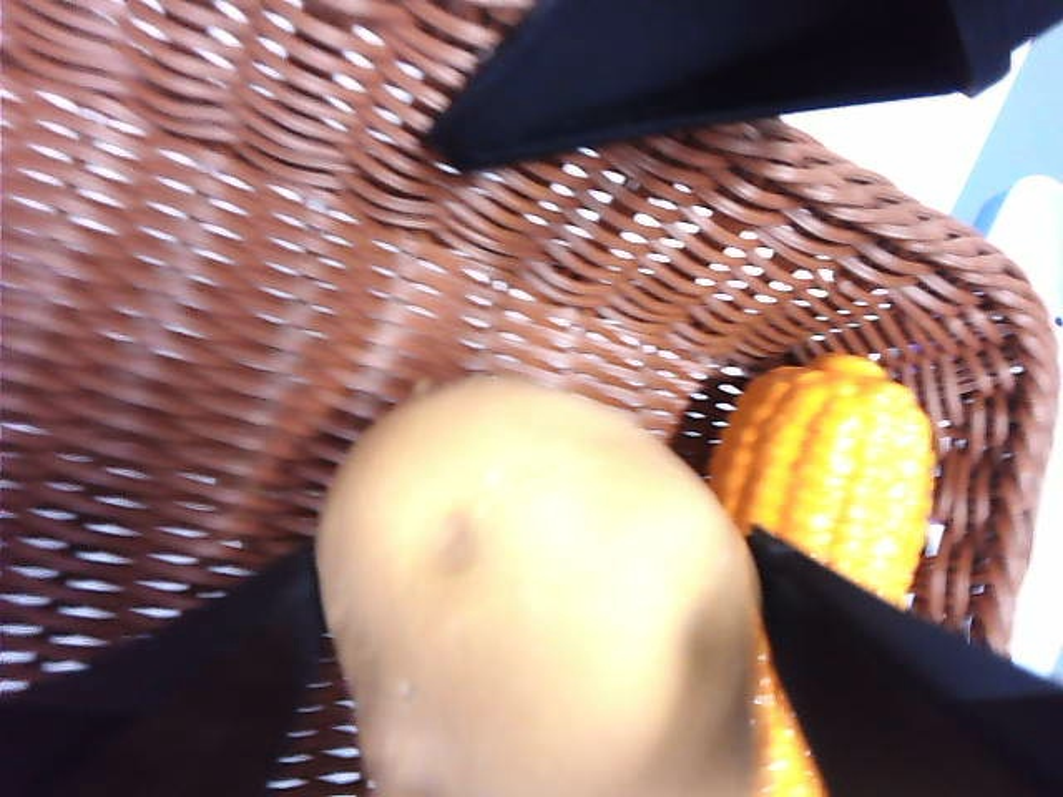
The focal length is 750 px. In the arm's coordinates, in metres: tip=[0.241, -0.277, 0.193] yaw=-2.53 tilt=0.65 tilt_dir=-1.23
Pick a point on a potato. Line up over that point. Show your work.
Potato: at (540, 600)
Where the gripper would land: (543, 552)
Offset right in the picture ≈ -0.009 m
Offset up in the picture ≈ -0.009 m
Picture right, in the arm's axes = (cos(yaw), sin(yaw)) = (cos(-2.53), sin(-2.53)) = (-0.819, -0.574)
Picture up, in the arm's axes = (-sin(yaw), cos(yaw)) = (0.574, -0.819)
Move = offset right · picture right + offset up · picture up = -0.009 · (-0.819, -0.574) + (-0.009) · (0.574, -0.819) = (0.002, 0.013) m
Target = tip + move = (0.241, -0.277) + (0.002, 0.013) = (0.243, -0.264) m
Length of the move = √(0.002² + 0.013²) = 0.013 m
Lined up to begin with (within 0.02 m)? 0.013 < 0.02, so yes
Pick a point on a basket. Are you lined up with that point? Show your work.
Basket: at (201, 332)
Where the gripper would land: (543, 552)
Offset right in the picture ≈ -0.069 m
Offset up in the picture ≈ 0.048 m
Picture right, in the arm's axes = (cos(yaw), sin(yaw)) = (cos(-2.53), sin(-2.53)) = (-0.819, -0.574)
Picture up, in the arm's axes = (-sin(yaw), cos(yaw)) = (0.574, -0.819)
Move = offset right · picture right + offset up · picture up = -0.069 · (-0.819, -0.574) + 0.048 · (0.574, -0.819) = (0.084, 0.000) m
Target = tip + move = (0.241, -0.277) + (0.084, 0.000) = (0.325, -0.277) m
Length of the move = √(0.084² + 0.000²) = 0.084 m
Lined up (within 0.02 m)? 0.084 ≥ 0.02, so no
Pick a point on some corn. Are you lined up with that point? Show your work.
Corn: at (839, 467)
Where the gripper would land: (543, 552)
Offset right in the picture ≈ 0.081 m
Offset up in the picture ≈ 0.023 m
Picture right, in the arm's axes = (cos(yaw), sin(yaw)) = (cos(-2.53), sin(-2.53)) = (-0.819, -0.574)
Picture up, in the arm's axes = (-sin(yaw), cos(yaw)) = (0.574, -0.819)
Move = offset right · picture right + offset up · picture up = 0.081 · (-0.819, -0.574) + 0.023 · (0.574, -0.819) = (-0.053, -0.065) m
Target = tip + move = (0.241, -0.277) + (-0.053, -0.065) = (0.188, -0.342) m
Length of the move = √((-0.053)² + (-0.065)²) = 0.084 m
Lined up (within 0.02 m)? 0.084 ≥ 0.02, so no
